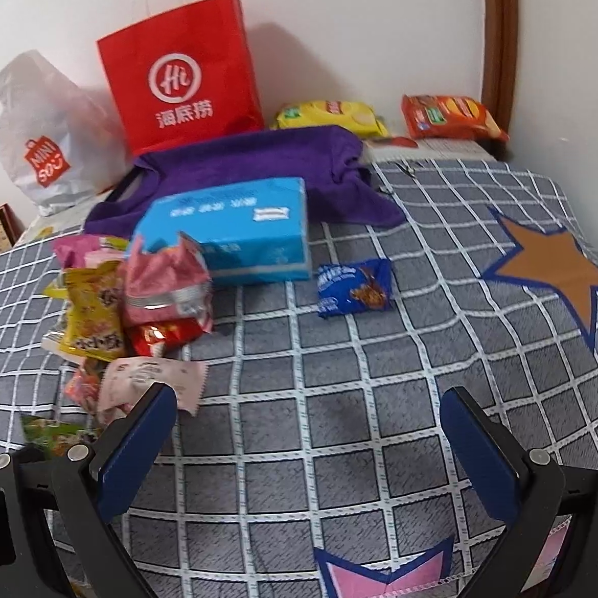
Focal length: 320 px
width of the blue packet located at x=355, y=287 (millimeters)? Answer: 39 mm
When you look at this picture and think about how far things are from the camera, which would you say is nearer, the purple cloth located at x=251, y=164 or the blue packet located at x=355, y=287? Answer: The blue packet
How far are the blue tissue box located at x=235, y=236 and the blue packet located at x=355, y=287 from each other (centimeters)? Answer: 9.8 cm
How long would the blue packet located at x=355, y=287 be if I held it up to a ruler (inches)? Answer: 2.4 in
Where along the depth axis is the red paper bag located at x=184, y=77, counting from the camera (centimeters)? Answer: 36.4 cm
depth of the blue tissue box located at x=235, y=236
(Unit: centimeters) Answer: 22.9 cm
